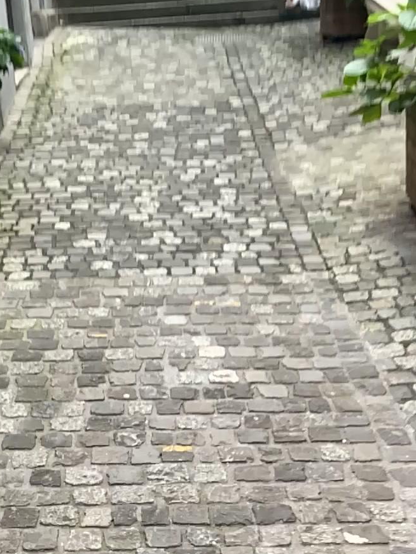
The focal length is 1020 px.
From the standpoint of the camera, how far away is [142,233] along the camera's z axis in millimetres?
4695

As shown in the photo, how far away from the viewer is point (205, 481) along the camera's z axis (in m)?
2.69

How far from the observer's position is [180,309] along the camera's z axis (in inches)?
151

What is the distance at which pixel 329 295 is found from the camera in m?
3.97

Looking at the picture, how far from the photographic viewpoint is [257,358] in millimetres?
3445

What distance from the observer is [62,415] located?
3.03m

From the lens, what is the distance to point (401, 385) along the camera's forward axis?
323 cm
